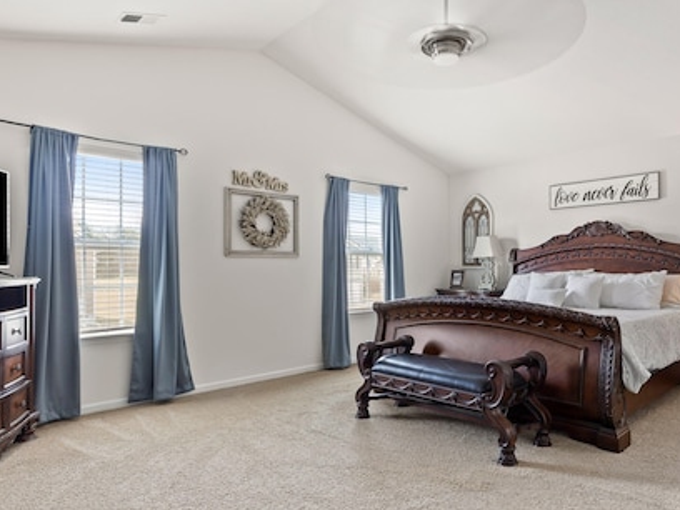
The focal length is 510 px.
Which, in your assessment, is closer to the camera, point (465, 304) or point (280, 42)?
point (465, 304)

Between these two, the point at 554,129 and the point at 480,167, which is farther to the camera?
the point at 480,167

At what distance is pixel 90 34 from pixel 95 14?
424 millimetres

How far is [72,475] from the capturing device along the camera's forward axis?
2.91 m

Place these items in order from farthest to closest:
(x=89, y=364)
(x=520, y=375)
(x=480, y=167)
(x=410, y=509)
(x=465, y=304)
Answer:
(x=480, y=167)
(x=89, y=364)
(x=465, y=304)
(x=520, y=375)
(x=410, y=509)

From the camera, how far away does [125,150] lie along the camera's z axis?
14.6 ft

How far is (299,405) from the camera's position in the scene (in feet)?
13.5

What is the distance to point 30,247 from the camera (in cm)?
391

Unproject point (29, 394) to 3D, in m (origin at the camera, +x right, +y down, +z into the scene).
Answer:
(-2.00, 0.91, 3.60)

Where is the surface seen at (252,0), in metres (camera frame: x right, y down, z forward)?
(-0.61, -1.84, 3.86)

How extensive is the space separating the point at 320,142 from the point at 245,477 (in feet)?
12.2

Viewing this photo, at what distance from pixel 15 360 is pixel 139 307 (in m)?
1.09

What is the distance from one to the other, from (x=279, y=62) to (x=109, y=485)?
404 centimetres

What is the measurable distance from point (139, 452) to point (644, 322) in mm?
3429

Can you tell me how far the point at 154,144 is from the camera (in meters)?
4.59

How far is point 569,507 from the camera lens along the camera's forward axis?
2153mm

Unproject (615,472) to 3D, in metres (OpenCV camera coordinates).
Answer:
(1.46, 1.15, 2.48)

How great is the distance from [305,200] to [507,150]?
2431 millimetres

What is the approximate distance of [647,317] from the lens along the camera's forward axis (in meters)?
3.45

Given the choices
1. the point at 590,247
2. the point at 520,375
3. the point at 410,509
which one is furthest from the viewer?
the point at 590,247

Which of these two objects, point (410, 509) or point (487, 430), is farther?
point (487, 430)

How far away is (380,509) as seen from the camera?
227 centimetres

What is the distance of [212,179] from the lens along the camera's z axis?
4879 millimetres
